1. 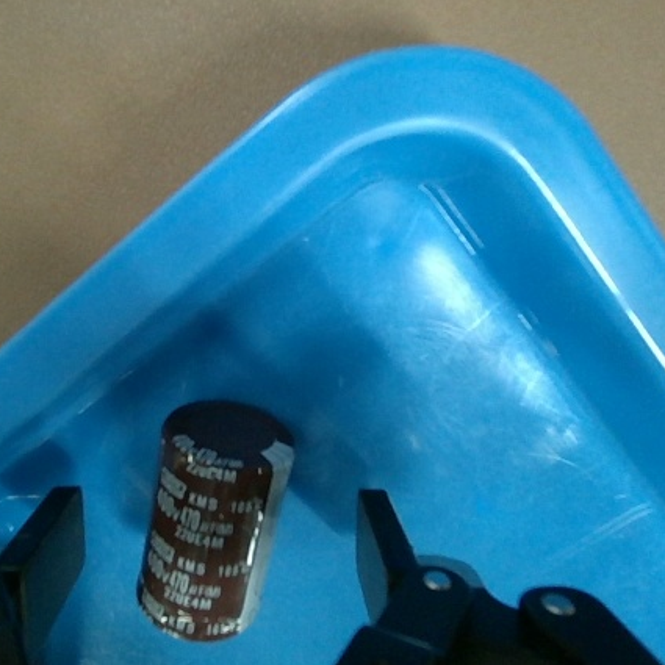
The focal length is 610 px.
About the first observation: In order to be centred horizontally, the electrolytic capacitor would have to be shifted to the right.
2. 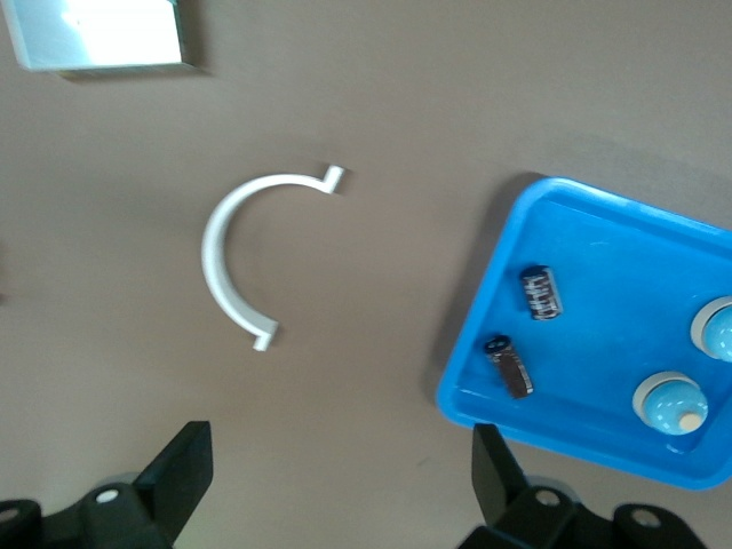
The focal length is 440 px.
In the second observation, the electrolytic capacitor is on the right.
